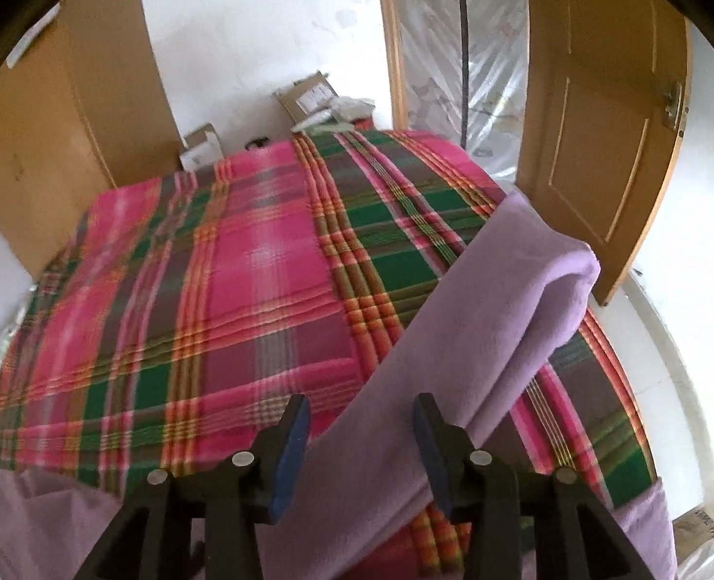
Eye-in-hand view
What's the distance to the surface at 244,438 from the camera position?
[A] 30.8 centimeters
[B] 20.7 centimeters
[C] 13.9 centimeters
C
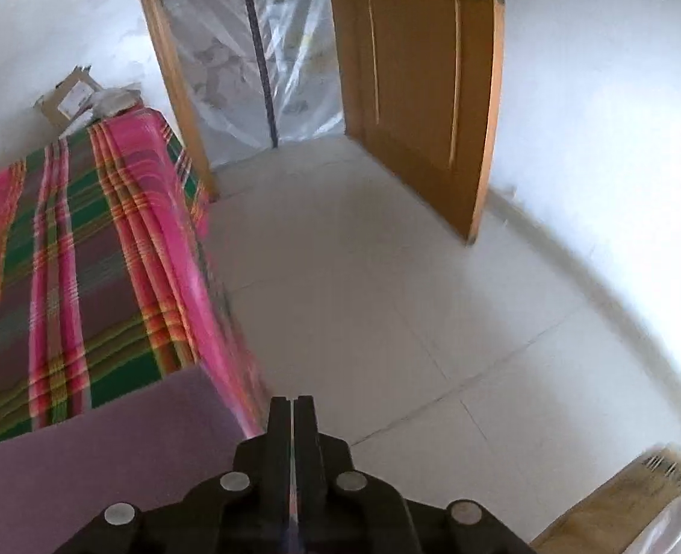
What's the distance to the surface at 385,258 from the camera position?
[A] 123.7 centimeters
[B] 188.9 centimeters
A
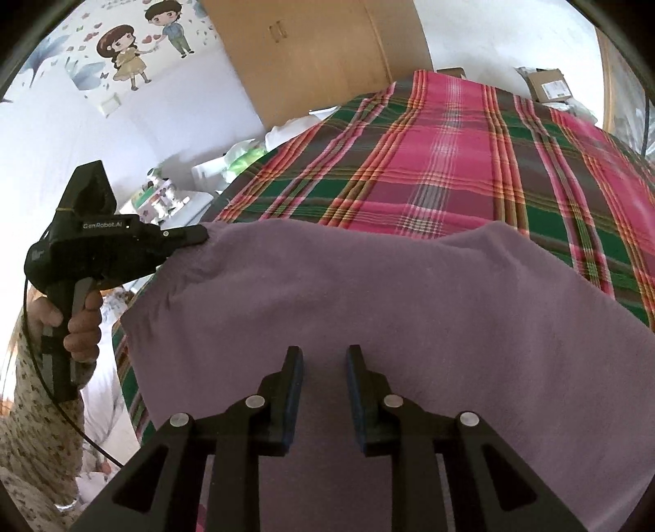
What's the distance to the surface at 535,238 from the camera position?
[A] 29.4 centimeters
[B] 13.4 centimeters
B
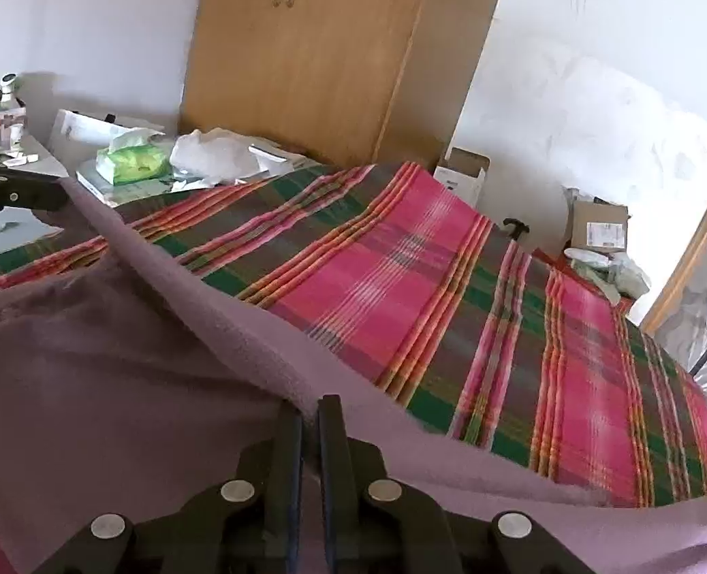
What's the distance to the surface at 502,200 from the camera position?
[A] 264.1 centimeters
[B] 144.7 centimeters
B
